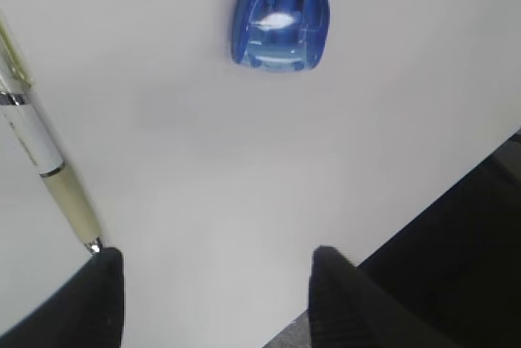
image from the wrist: is it up or down to get on the white pen at (13,109) up
Please tell me the depth of the white pen at (13,109) as seen from the camera. (Unit: cm) Number only. 19.4
Looking at the gripper, is the blue pencil sharpener at (279,20) off to its left or its right? right
Relative to the hand, does the white pen at (13,109) fall on the left or right? left
